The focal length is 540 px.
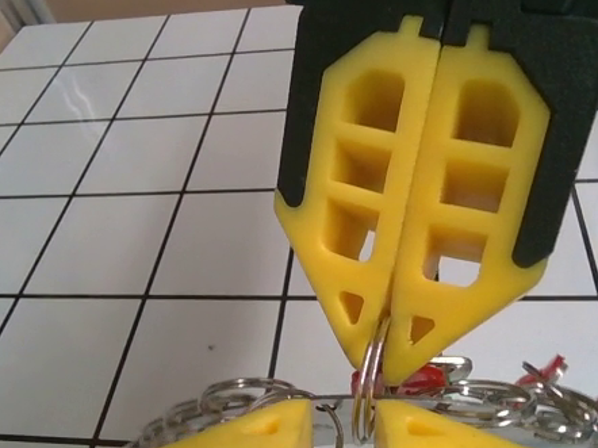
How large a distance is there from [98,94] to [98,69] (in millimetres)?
49

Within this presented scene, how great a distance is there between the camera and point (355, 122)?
0.10 meters

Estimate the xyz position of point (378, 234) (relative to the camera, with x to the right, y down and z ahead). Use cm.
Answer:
(1.5, 0.2, 9.8)

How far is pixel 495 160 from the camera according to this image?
0.09 metres

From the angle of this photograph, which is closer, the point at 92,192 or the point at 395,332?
the point at 395,332

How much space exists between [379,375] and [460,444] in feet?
0.12

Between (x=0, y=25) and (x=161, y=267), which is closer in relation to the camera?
(x=161, y=267)

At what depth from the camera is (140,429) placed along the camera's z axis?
318 millimetres

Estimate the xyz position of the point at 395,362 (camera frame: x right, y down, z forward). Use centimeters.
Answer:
(1.9, 2.6, 10.1)

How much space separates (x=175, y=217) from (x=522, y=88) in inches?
14.41

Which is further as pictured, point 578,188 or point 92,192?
point 92,192

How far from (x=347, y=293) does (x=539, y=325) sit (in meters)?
0.25

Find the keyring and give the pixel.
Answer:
(367, 395)

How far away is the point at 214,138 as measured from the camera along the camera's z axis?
482 millimetres

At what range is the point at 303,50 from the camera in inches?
3.93

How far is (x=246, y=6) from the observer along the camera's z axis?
0.68m

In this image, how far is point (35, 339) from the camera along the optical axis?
14.76 inches

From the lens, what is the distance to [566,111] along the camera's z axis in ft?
0.27
